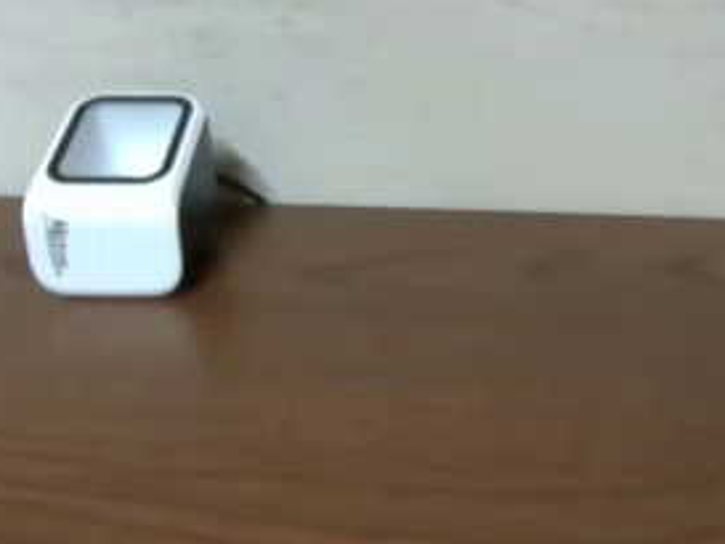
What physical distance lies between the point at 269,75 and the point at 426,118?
0.353 feet

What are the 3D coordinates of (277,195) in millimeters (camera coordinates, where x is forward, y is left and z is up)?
(639, 58, 54)

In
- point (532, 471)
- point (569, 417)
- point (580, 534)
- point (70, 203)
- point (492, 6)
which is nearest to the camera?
point (580, 534)

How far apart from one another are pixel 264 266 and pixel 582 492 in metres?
0.271

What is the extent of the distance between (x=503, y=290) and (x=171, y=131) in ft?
0.717

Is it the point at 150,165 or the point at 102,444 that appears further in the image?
the point at 150,165

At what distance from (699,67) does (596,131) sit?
0.077m

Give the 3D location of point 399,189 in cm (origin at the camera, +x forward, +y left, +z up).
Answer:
(61.8, -2.9, 5.7)

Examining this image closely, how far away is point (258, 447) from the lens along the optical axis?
38.7 centimetres

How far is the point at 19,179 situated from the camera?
676mm

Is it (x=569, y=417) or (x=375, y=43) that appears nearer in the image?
(x=569, y=417)

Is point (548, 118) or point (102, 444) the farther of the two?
point (548, 118)

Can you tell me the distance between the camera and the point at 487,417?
0.395 metres

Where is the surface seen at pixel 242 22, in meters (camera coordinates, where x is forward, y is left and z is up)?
(0.588, 0.074, 0.160)

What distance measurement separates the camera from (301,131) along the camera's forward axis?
0.613 meters

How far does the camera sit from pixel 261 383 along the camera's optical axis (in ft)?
1.421

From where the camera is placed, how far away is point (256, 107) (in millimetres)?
612

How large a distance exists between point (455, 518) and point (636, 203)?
0.329 meters

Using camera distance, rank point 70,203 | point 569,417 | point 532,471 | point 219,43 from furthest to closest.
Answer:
point 219,43 → point 70,203 → point 569,417 → point 532,471

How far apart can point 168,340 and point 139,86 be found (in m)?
0.223

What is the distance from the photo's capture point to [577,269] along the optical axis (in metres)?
0.524

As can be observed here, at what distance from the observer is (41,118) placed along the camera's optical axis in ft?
2.131

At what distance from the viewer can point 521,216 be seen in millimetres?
599
